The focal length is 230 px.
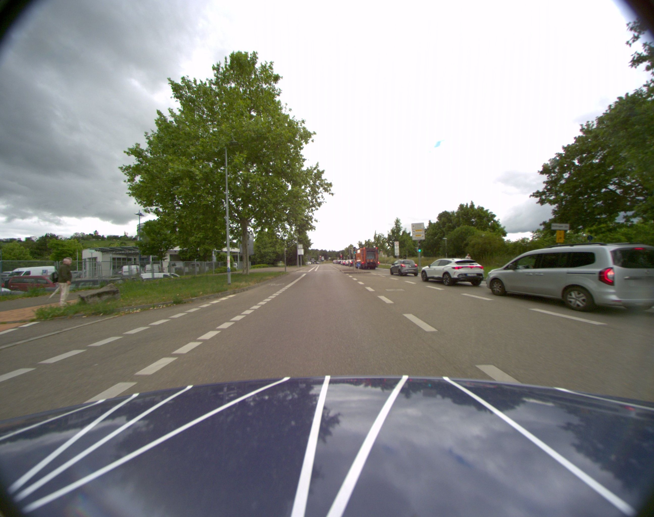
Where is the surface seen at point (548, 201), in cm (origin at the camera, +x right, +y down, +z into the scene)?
(1713, -460, 1789)

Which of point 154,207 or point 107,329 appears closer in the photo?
point 107,329

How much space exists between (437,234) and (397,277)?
25.4 m

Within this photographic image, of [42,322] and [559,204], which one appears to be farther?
[559,204]

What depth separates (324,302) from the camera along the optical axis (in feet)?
29.1

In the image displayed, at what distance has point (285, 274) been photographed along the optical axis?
2421cm

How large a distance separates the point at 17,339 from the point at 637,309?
47.5 feet

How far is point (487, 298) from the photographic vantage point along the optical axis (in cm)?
931

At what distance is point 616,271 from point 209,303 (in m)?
12.5

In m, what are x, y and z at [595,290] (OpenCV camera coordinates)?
(6.72, 0.73, 5.77)

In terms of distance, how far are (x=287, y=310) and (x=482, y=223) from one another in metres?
35.1

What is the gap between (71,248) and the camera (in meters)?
31.9

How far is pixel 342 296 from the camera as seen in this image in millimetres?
10546

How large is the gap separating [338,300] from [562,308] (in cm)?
734

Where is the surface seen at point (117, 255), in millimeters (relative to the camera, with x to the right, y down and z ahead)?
(-46304, -1267, 50381)

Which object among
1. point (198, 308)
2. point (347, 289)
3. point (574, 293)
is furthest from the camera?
point (347, 289)

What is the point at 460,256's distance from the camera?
104 feet

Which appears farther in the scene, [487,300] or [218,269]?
[218,269]

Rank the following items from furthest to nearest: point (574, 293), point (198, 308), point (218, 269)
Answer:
point (218, 269) → point (198, 308) → point (574, 293)

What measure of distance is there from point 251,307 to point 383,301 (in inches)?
198

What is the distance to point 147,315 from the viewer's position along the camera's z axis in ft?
25.1

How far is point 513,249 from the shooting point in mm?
24674

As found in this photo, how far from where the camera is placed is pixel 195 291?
11.0 m
